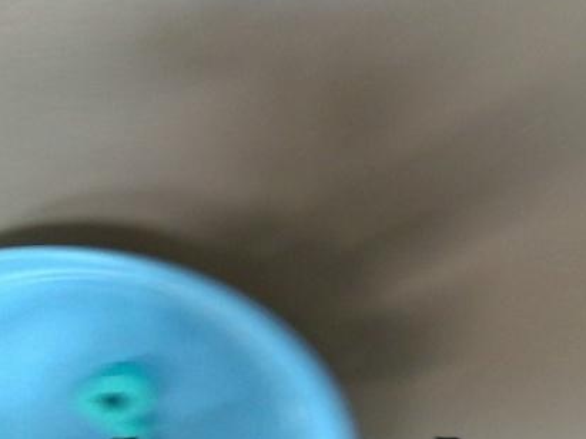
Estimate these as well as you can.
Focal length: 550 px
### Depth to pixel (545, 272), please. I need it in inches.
approximately 8.1in

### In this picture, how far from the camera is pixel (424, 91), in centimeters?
approximately 17.8cm

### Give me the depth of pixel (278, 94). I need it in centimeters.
approximately 17.6cm

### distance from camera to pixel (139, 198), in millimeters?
approximately 185mm

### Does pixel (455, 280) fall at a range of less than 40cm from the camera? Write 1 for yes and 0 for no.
1

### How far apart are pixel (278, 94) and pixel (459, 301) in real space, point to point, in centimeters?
approximately 10.3cm

